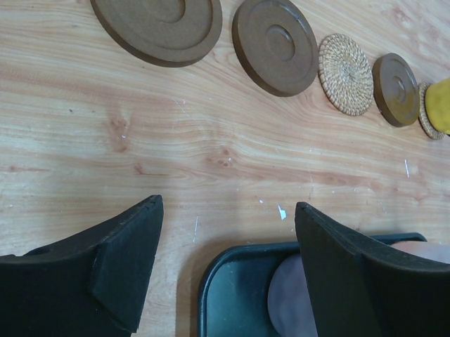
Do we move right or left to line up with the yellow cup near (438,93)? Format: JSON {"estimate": "right"}
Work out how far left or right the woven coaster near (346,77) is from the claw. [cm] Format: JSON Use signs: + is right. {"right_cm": 14.3}
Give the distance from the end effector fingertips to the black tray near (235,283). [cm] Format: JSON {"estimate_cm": 11.6}
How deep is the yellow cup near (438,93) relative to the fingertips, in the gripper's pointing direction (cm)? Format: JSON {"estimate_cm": 28.8}
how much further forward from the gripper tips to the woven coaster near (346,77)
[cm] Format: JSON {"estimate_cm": 23.2}
